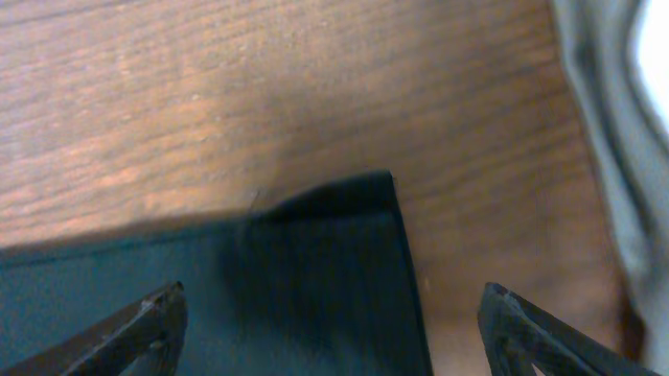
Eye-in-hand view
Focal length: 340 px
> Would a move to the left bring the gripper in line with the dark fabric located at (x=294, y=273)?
Yes
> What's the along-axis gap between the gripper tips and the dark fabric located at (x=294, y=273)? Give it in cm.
2.3 cm
